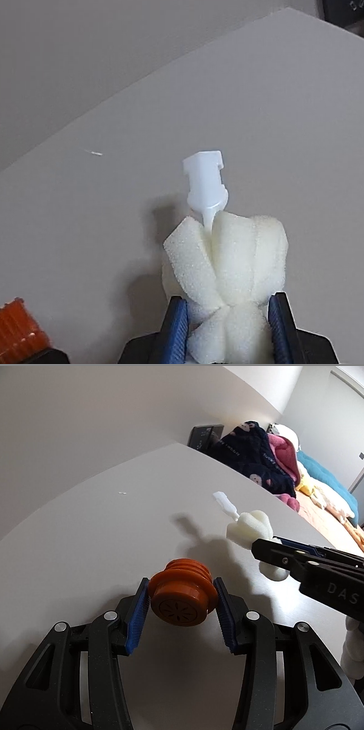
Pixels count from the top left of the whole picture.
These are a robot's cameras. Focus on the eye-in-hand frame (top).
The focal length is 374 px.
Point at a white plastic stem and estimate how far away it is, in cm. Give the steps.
Pixel: (205, 183)
Endpoints: (188, 191), (225, 187)
Size in the image = sqrt((225 - 188)^2 + (191 - 187)^2) = 37 px
True size: about 1.6 cm
Distance from the camera = focal length * true size / size in the image = 374 * 1.6 / 37 = 16.2 cm
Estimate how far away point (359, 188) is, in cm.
17.8
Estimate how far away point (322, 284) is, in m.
0.155
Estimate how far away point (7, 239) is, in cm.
22.4
